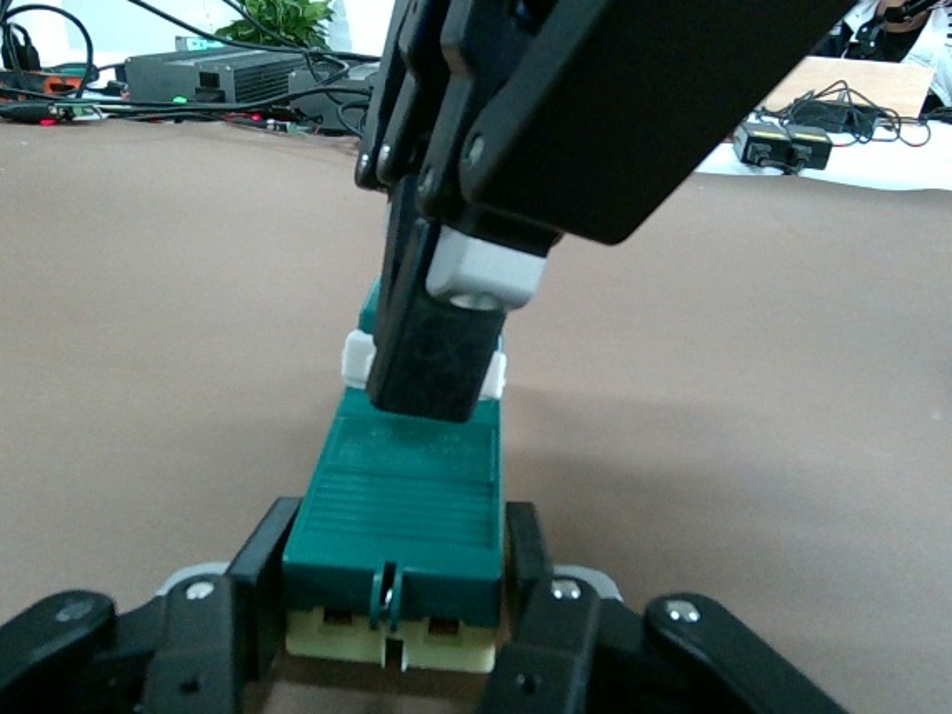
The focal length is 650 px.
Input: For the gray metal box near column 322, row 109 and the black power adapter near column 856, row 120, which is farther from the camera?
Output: The black power adapter.
